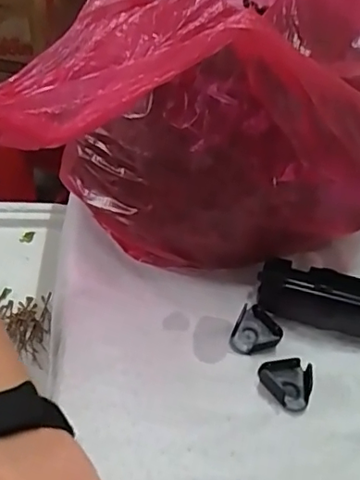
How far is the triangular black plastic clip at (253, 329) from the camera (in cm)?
44.4
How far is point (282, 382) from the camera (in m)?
0.41
